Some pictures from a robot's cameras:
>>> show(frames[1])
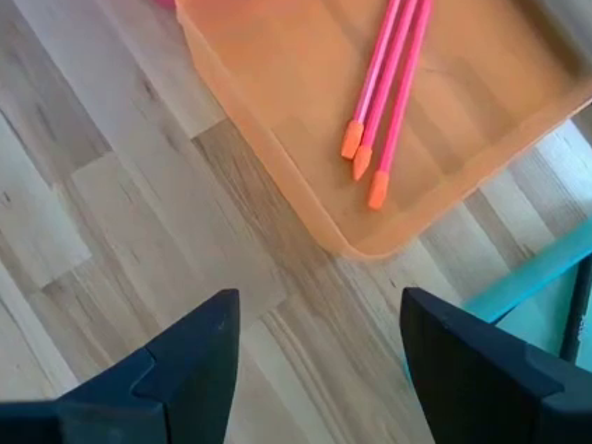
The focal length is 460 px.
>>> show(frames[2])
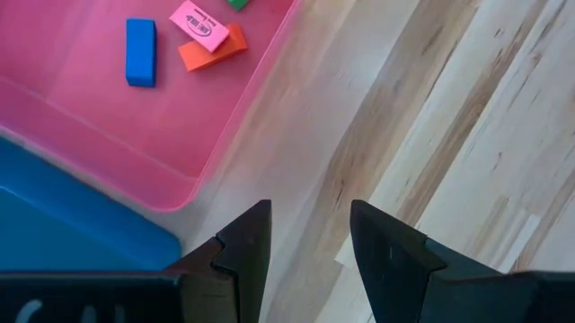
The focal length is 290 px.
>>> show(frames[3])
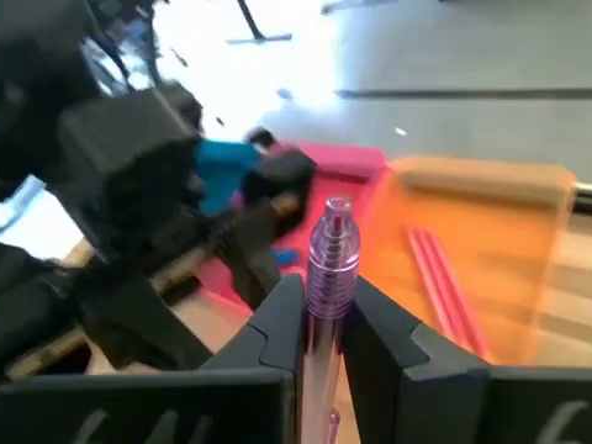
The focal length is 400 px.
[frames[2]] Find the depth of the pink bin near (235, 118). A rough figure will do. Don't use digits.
Nine inches.
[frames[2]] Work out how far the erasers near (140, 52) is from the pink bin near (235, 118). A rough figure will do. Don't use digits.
Three inches.
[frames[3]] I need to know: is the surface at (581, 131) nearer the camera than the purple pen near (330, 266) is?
No.
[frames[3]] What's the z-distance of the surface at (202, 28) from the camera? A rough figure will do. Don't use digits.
One hundred fifty inches.
